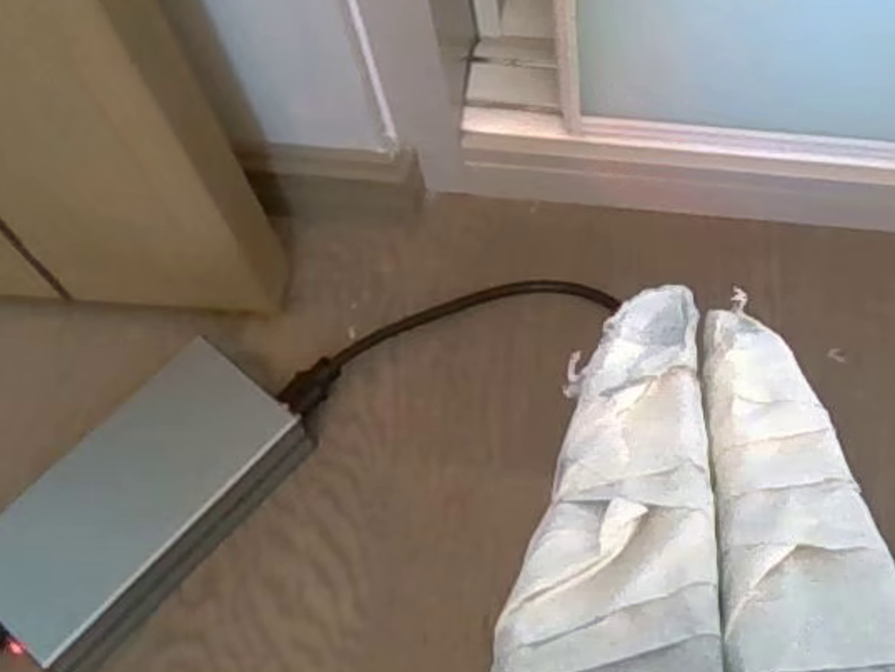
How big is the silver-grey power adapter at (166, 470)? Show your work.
Actual size ~ 21.7 cm
Opposite edges: (8, 629), (254, 382)
Apparent size = sqrt((254 - 8)**2 + (629 - 382)**2) = 349 px
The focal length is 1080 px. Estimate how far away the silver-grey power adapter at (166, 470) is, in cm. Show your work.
Depth = focal length * actual size / apparent size = 1080 * 21.7 / 349 = 67.2 cm
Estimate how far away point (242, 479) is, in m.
0.719
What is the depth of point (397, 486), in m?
0.767
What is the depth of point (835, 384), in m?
0.793
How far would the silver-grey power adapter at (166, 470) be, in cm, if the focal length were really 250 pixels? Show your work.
Depth = focal length * actual size / apparent size = 250 * 21.7 / 349 = 15.5 cm
